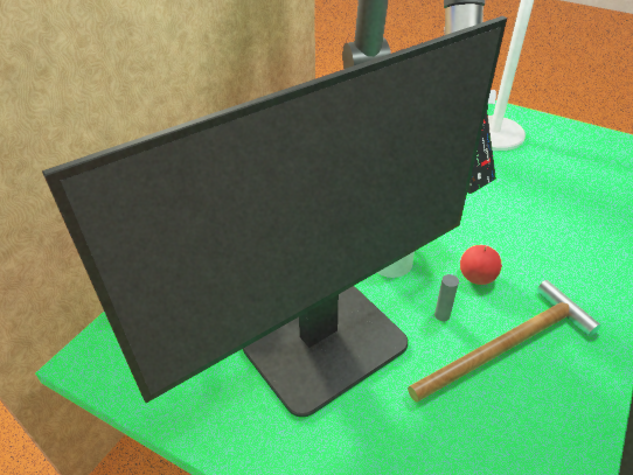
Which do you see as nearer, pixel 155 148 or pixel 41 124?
pixel 155 148

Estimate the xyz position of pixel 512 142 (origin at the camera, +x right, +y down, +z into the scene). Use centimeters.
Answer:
(44.8, -21.6, 122.9)

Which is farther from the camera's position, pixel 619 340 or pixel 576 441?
pixel 619 340

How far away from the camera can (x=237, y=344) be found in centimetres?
69.1

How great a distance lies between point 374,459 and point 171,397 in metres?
0.30

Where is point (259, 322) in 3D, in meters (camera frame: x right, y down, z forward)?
(-0.073, 0.109, 0.694)

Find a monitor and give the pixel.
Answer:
(282, 218)

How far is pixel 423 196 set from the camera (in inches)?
29.93

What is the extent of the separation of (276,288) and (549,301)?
19.24 inches

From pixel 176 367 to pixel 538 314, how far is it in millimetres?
562

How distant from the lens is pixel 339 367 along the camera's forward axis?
2.616 ft

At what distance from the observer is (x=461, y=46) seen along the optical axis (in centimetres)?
62.9

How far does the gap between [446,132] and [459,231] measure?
361 mm

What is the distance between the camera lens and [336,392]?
76.5 cm

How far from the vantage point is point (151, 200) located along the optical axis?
491 mm

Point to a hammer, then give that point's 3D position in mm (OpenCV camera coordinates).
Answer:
(508, 341), at (292, 158, 809)

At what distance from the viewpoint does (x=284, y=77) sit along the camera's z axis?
151.4 centimetres

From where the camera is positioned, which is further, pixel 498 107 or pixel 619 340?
pixel 498 107

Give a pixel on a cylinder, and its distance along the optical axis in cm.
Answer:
[446, 297], 83.0 cm

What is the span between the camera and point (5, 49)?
0.82 metres
